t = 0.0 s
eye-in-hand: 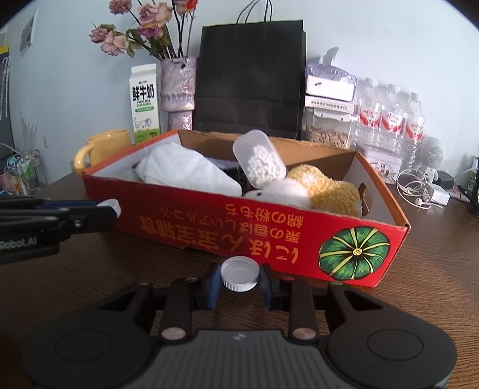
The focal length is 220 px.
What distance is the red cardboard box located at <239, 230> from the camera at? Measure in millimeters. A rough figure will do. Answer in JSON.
{"value_mm": 178}
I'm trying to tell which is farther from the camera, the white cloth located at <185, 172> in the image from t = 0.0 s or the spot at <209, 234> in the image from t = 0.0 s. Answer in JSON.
{"value": "white cloth located at <185, 172> in the image from t = 0.0 s"}
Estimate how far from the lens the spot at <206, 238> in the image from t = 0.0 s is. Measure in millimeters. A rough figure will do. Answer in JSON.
{"value_mm": 194}
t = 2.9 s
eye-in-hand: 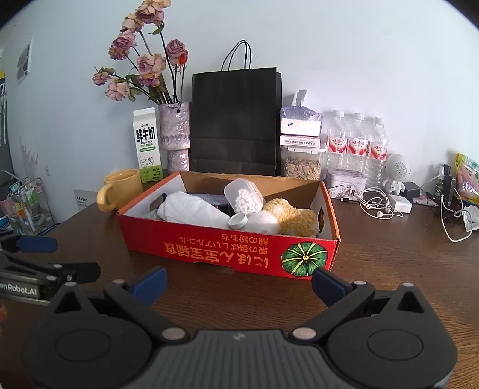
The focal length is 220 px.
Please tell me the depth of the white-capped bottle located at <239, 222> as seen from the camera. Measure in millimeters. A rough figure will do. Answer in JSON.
{"value_mm": 340}
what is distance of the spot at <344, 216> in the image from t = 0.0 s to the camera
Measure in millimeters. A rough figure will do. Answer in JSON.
{"value_mm": 146}
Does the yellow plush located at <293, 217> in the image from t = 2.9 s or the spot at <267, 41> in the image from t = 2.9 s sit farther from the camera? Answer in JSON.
{"value": "spot at <267, 41> in the image from t = 2.9 s"}
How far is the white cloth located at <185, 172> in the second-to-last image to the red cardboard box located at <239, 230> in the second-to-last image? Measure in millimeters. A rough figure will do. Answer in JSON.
{"value_mm": 94}
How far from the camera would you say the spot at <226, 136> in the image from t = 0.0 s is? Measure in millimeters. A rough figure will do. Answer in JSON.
{"value_mm": 369}
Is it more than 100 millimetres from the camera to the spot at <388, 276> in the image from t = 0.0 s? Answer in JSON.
{"value": true}
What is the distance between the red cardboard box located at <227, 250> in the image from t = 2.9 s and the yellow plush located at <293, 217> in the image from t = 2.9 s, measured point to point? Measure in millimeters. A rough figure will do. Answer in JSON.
{"value_mm": 123}
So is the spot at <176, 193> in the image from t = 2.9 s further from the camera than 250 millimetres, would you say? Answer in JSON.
{"value": true}
